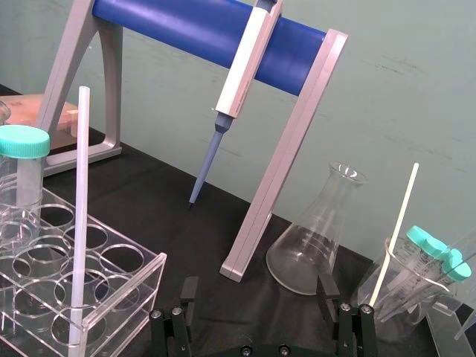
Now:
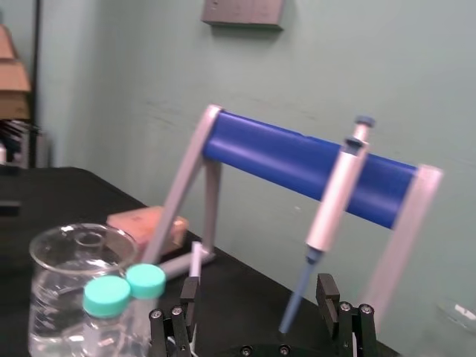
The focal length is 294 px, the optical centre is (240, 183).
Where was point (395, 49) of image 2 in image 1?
out of view
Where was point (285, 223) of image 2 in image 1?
[200, 126]
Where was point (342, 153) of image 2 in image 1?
[254, 9]
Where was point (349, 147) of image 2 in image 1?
[263, 3]
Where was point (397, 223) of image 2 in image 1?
[303, 88]
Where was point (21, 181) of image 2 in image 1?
out of view
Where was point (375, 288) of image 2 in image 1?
[279, 152]
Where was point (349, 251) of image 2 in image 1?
[260, 150]
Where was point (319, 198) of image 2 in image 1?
[228, 66]
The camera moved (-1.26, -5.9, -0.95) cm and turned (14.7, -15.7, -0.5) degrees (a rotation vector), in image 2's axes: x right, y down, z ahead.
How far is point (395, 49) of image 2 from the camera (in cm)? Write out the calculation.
Same point in image 1: out of view, so can't triangulate
Estimated depth: about 61.0 cm
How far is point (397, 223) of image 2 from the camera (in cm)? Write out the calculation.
Same point in image 1: (303, 88)
Lens distortion: small
Without the rotation = (303, 88) rotated by (-14.7, 15.7, 0.5) degrees = (390, 163)
Parallax in y = 163 - 223 = -60 px
Pixels from centre = 163 - 183 = -20 px
Depth = (focal length * move down - pixels from centre * move ahead) / parallax = (294 * (-5.9) - (-20) * (-0.95)) / (-60) = (-1734.6 - 19) / (-60) = -1753.6 / (-60) = 29.2 cm
